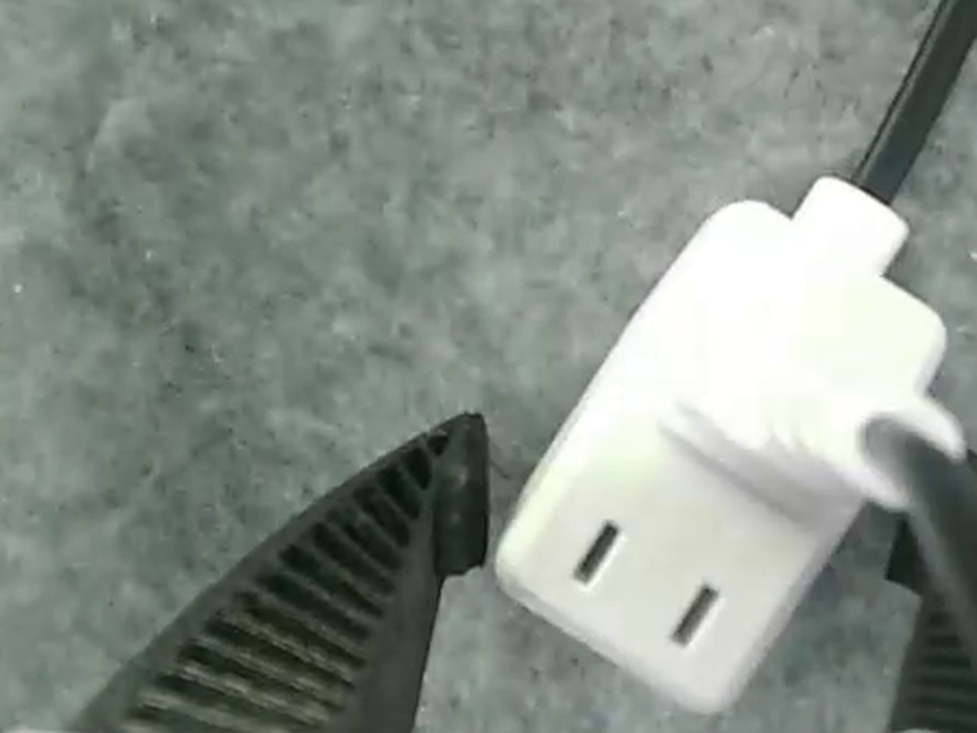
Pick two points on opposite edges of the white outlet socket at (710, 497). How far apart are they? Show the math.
Physical size: about 6.3 cm
Opposite edges: (596, 651), (904, 239)
Size in pixels = sqrt((904 - 596)^2 + (651 - 239)^2) = 514 px
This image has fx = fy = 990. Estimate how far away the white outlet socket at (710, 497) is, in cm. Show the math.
Distance from the camera = focal length * physical size / size in pixels = 990 * 6.3 / 514 = 12.1 cm
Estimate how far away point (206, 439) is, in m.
0.137
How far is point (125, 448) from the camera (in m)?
0.138
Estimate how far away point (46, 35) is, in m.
0.140
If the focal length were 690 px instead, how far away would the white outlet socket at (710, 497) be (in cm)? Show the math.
Distance from the camera = focal length * physical size / size in pixels = 690 * 6.3 / 514 = 8.5 cm
